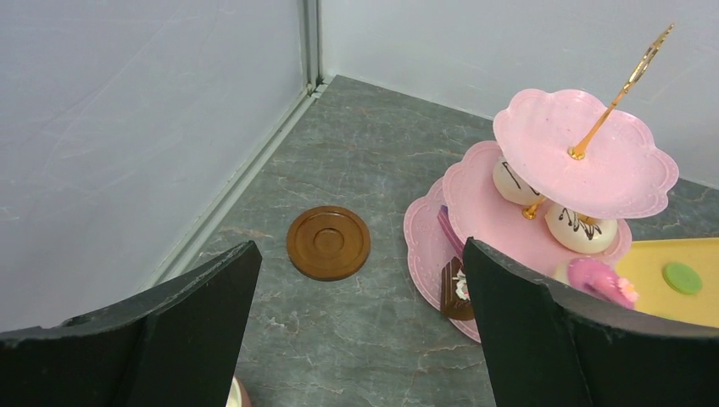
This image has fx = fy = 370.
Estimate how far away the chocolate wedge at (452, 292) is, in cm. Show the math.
Actual size: about 6.7 cm
Edge pixels: (446, 265), (459, 319)
Size in the image = sqrt((459 - 446)^2 + (319 - 265)^2) = 56 px
Distance = focal length * actual size / size in the image = 370 * 6.7 / 56 = 44.3 cm
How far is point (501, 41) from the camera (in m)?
0.572
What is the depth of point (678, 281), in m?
0.488
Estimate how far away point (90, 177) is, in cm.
35.8
